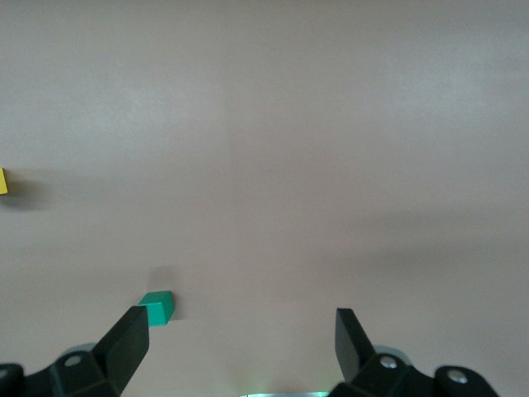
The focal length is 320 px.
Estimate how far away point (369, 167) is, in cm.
59.9
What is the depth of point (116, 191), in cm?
61.3
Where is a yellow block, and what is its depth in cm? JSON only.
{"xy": [2, 180], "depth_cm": 60.5}
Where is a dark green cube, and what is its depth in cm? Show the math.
Pixel: (157, 308)
Edge pixels: (154, 291), (159, 326)
Size in pixels = sqrt((159 - 154)**2 + (326 - 291)**2) = 35 px
True size ~ 6.7 cm
Depth = focal length * true size / size in pixels = 320 * 6.7 / 35 = 61.3 cm
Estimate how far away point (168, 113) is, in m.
0.587
